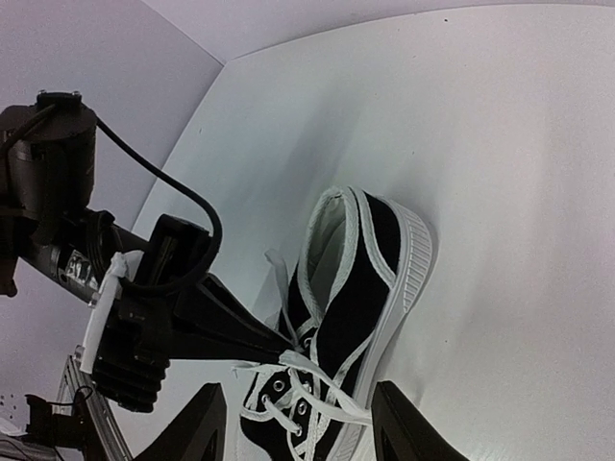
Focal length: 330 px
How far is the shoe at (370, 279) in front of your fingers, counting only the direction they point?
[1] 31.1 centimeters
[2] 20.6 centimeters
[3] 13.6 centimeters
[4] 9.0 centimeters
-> 4
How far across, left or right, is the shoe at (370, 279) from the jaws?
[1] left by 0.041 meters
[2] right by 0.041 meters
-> 2
